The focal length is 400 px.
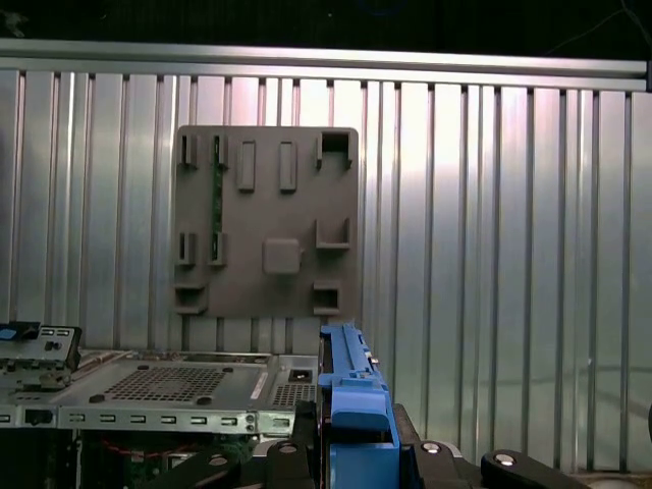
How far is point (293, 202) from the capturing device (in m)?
0.455

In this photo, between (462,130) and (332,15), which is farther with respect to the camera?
(332,15)

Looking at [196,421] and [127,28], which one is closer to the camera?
[196,421]

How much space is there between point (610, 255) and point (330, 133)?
14.29 inches

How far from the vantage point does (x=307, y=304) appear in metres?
0.458

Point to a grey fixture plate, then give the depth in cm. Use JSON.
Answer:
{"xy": [268, 220], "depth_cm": 45.5}

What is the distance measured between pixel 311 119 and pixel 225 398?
0.314 m

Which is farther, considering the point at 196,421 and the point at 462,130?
the point at 462,130

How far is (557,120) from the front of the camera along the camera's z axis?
476mm

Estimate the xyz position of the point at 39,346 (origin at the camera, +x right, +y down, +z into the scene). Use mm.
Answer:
(-236, 80, 327)

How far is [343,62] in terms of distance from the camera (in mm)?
467

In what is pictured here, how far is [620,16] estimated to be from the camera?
1307 mm

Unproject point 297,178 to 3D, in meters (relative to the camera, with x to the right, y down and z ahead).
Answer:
(-0.032, -0.080, 0.456)

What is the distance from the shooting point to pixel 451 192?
18.60 inches

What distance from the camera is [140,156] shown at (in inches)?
18.22

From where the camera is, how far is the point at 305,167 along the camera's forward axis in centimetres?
45.7

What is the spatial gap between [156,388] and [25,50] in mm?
422

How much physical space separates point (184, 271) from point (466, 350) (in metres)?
0.336
